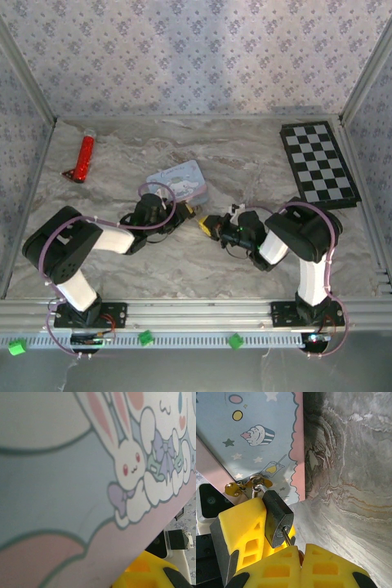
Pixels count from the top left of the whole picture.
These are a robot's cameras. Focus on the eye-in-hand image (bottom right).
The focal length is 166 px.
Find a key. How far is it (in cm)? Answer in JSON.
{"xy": [286, 536], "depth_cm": 11.9}
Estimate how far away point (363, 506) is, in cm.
9.1
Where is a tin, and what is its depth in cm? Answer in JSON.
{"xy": [248, 424], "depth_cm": 9.7}
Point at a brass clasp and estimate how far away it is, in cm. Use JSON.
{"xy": [258, 481], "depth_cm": 13.3}
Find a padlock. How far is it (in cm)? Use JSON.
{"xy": [276, 517], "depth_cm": 11.5}
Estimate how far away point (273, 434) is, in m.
0.108
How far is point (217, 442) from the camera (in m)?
0.098
